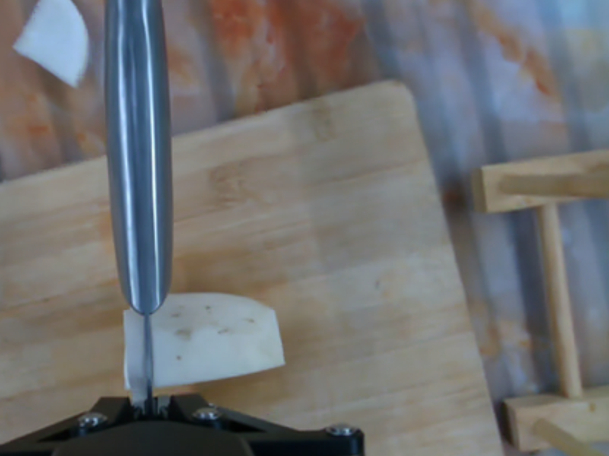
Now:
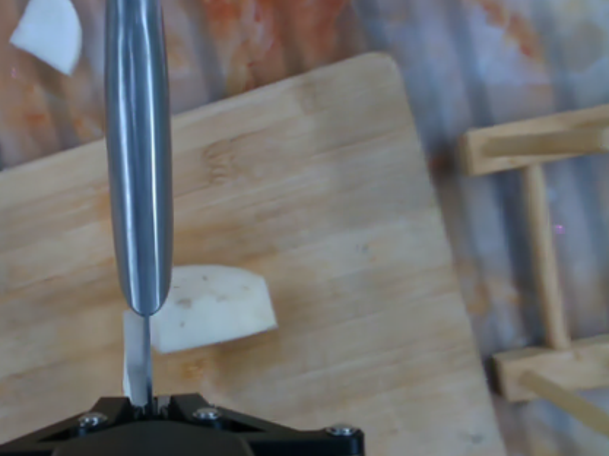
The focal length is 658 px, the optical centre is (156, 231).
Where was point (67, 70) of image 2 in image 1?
[73, 82]
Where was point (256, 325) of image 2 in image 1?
[261, 361]
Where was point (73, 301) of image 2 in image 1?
[70, 323]
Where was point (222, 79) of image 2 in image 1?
[232, 99]
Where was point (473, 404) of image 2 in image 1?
[478, 447]
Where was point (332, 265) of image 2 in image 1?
[340, 298]
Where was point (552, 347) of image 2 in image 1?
[566, 395]
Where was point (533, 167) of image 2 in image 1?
[548, 207]
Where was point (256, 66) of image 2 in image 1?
[266, 88]
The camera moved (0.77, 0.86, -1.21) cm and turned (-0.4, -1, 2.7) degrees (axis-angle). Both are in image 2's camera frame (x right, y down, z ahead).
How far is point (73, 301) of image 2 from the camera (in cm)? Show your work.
Match in image 1: (70, 323)
Lens distortion: small
Without the rotation = (70, 323) rotated by (0.4, 1, -2.7) degrees = (86, 322)
Shift in y = 322 − 301 = 21 px
Pixels from centre = 322 − 231 = 91 px
Depth = (focal length × move down − pixels from centre × move ahead) / shift = (658 × 0.86 − 91 × (-1.21)) / 21 = (565.88 − (-110.11)) / 21 = 675.99 / 21 = 32.2 cm
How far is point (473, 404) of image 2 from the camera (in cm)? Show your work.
Match in image 1: (478, 447)
Lens distortion: small
Without the rotation = (478, 447) rotated by (0.4, 1, -2.7) degrees = (501, 428)
Shift in x = 501 − 473 = 28 px
Pixels from centre = 501 − 156 = 345 px
Depth = (focal length × move right − pixels from centre × move ahead) / shift = (658 × 0.77 − 345 × (-1.21)) / 28 = (506.66 − (-417.45)) / 28 = 924.11 / 28 = 33.0 cm
